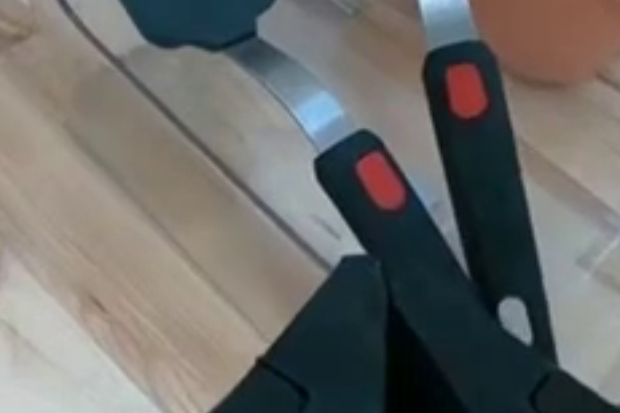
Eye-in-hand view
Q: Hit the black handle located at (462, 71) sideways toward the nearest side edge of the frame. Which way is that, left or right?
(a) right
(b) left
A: (a)
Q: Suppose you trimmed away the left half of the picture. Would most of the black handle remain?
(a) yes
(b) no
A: (a)
